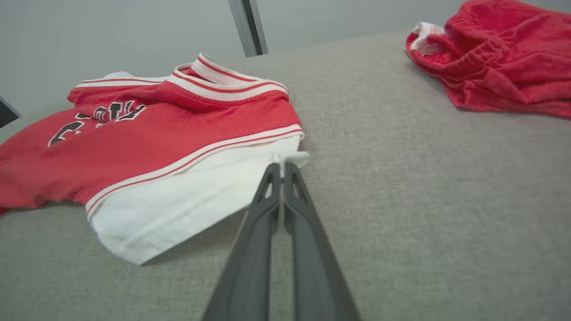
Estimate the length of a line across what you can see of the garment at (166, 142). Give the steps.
Actual size ≈ 21.3 cm
Opposite edges: (59, 201), (277, 82)
Size in the image = √((277 - 59)² + (201 - 82)²) = 248 px
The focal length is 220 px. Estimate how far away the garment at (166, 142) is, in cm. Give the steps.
Distance from the camera = focal length × actual size / size in the image = 220 × 21.3 / 248 = 18.9 cm
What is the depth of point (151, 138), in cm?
18.8
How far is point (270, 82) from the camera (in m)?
0.21
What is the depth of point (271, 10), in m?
0.59
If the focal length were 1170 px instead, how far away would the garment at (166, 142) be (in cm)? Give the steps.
Distance from the camera = focal length × actual size / size in the image = 1170 × 21.3 / 248 = 100.5 cm
